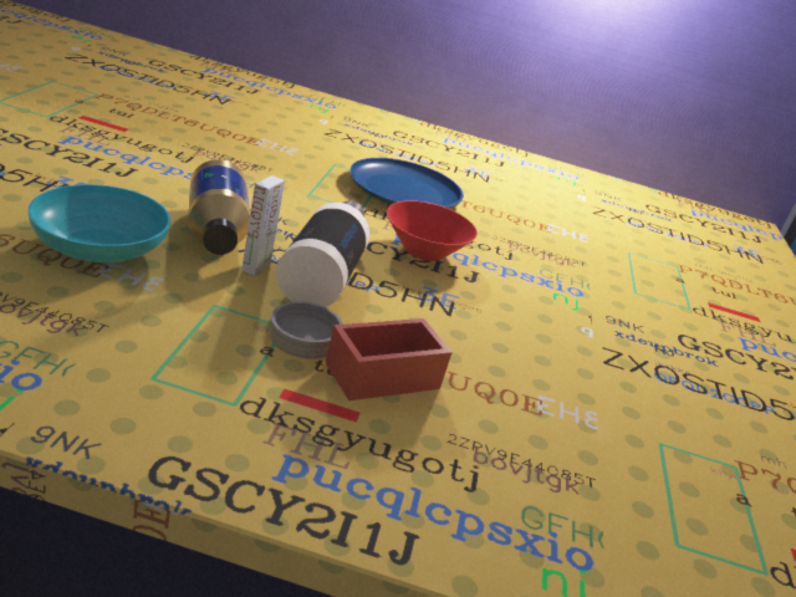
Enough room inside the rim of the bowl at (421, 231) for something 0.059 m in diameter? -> yes
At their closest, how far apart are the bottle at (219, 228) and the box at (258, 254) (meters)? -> 0.007 m
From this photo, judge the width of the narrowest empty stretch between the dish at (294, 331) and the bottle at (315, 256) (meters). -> 0.016 m
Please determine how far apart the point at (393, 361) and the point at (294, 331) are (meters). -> 0.100 m
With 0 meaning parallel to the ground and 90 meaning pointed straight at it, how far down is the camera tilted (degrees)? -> 29°
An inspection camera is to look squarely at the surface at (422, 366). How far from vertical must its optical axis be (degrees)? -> 90°
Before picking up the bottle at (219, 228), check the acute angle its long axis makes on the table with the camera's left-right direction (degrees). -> 78°
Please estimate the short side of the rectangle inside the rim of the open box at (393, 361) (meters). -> 0.037 m
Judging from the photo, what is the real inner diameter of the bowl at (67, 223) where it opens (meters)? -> 0.109 m
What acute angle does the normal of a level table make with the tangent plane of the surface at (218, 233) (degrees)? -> 0°
